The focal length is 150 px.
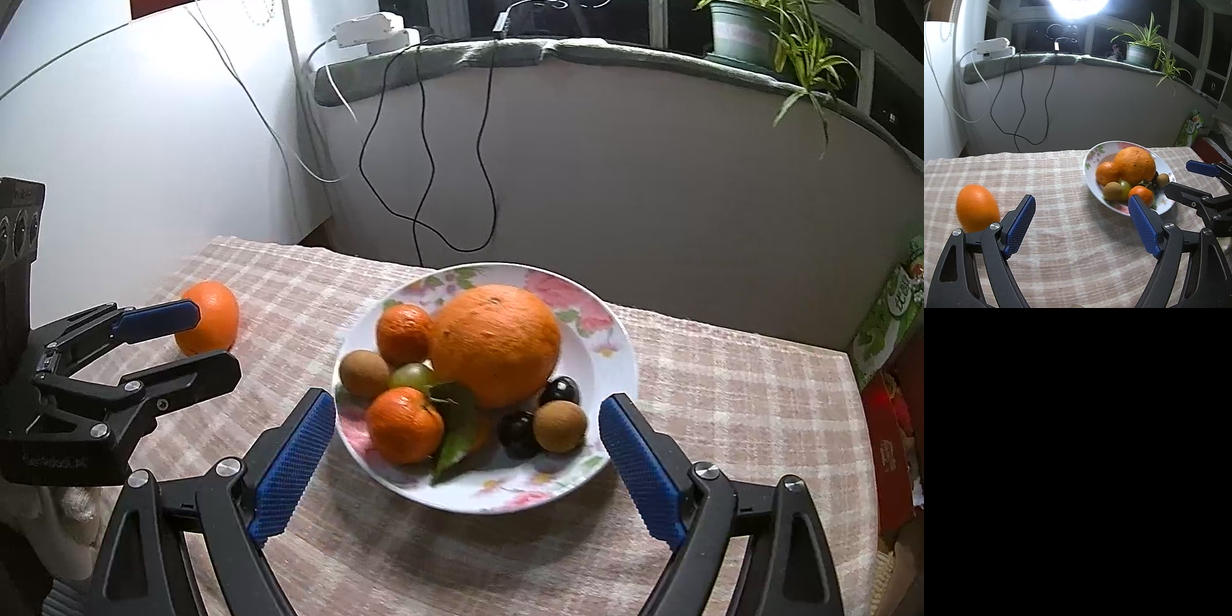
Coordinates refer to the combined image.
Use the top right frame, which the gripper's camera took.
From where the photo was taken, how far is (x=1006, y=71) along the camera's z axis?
0.390 m

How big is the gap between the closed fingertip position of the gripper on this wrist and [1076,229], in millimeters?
86

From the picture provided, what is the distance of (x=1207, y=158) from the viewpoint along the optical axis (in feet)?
2.012

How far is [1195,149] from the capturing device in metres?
0.694

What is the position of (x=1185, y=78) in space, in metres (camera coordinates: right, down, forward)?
(1.389, -1.000, 1.323)

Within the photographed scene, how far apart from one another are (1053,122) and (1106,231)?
0.474 metres

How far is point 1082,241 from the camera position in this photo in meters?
0.171

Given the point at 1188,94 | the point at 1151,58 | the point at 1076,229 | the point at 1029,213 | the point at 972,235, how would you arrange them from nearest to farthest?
1. the point at 972,235
2. the point at 1029,213
3. the point at 1076,229
4. the point at 1151,58
5. the point at 1188,94

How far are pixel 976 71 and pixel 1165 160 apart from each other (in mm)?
651

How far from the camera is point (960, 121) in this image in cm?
43.7

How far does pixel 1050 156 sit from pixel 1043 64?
0.325 metres

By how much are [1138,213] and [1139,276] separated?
4.98 inches

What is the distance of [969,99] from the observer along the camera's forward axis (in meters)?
0.412

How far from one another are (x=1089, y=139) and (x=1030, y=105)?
0.304 meters

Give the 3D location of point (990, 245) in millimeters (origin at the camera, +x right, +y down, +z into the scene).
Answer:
(-46, 47, 54)

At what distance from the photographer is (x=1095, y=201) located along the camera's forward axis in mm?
223

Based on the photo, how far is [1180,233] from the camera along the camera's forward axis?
0.059 metres

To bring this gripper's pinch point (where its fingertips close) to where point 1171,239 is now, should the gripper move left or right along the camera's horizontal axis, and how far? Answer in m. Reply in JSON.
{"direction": "right", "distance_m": 0.047}

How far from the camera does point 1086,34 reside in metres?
0.916

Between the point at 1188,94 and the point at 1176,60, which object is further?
the point at 1176,60

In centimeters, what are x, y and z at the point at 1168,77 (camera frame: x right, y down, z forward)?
(33.6, -29.0, 41.1)

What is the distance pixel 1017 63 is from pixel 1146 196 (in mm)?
509

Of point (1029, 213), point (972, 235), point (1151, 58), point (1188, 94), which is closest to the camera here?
point (972, 235)

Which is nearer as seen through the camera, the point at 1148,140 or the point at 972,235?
the point at 972,235

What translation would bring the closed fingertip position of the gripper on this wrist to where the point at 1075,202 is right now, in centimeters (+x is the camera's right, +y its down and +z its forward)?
(-0.8, 3.8, 9.0)

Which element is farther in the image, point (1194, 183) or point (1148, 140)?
point (1148, 140)

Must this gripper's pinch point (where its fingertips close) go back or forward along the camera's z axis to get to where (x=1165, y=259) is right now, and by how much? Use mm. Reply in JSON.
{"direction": "back", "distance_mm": 85}
